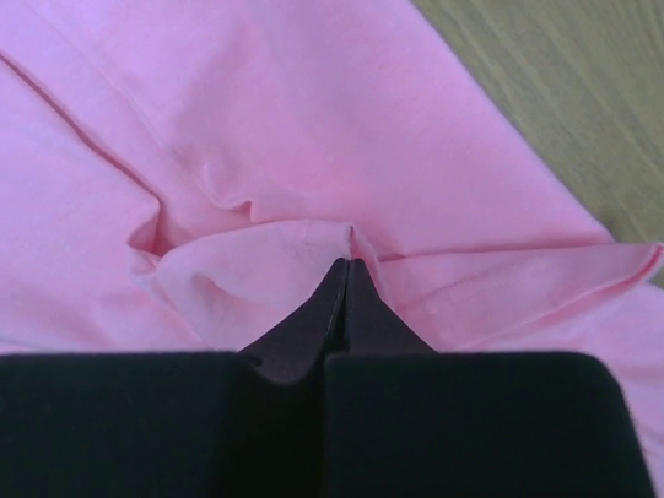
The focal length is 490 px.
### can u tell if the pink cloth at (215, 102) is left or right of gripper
left

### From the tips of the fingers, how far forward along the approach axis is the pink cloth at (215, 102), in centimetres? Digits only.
6.4

